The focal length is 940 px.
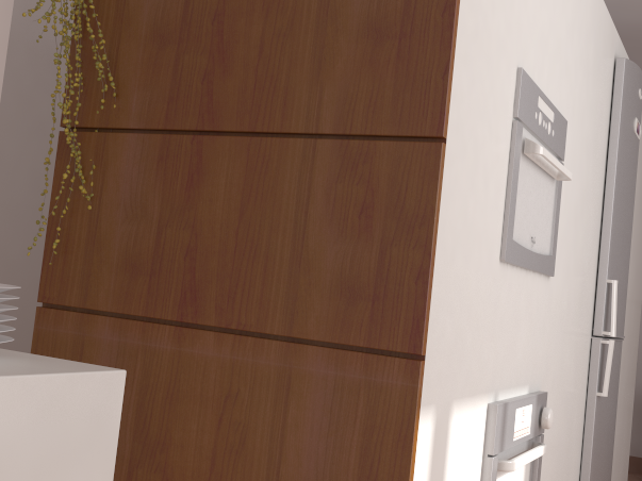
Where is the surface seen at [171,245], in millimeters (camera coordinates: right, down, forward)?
(-311, 10, 1958)

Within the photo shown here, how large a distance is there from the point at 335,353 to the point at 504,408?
627 millimetres

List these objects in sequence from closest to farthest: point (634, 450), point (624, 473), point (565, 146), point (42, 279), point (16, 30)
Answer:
point (42, 279) → point (565, 146) → point (16, 30) → point (624, 473) → point (634, 450)

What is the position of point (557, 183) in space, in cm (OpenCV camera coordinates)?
(67, -16, 271)

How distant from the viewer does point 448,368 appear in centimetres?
188

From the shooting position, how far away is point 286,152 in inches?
73.6

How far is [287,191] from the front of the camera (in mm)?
1860

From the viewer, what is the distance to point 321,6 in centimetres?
187

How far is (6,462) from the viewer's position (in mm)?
797

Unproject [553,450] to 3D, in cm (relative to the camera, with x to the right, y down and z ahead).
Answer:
(72, 65, 300)

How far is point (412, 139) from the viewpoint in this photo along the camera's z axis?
1.79m

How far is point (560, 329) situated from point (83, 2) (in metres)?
1.75

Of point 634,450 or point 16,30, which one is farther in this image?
point 634,450

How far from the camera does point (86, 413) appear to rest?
0.89m

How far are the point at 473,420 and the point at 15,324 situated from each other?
10.5ft

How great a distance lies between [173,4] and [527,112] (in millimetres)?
887

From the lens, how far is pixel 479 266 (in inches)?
80.3

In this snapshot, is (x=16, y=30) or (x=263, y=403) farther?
(x=16, y=30)

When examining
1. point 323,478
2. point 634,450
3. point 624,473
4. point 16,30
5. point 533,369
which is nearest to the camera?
point 323,478

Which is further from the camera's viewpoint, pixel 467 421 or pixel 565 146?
pixel 565 146

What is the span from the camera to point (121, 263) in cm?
201

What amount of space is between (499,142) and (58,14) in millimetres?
3324

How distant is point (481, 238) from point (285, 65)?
561 millimetres
